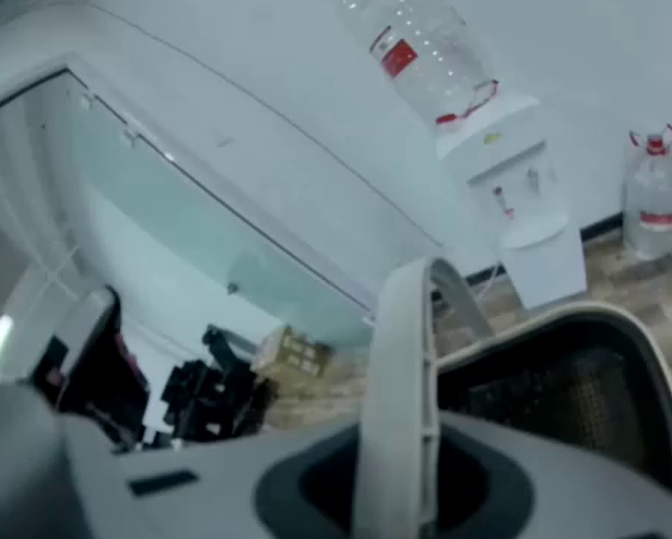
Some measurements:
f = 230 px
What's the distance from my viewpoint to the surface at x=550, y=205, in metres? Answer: Approximately 0.472 metres.
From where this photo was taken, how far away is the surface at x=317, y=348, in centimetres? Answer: That's 202.0 centimetres.
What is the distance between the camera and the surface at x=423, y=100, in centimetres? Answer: Looks like 64.6 centimetres.
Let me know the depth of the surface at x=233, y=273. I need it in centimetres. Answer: The surface at x=233, y=273 sits about 144.8 centimetres away.
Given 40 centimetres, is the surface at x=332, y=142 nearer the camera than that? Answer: Nope
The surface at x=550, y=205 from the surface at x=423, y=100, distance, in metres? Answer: Somewhere around 0.536 metres.
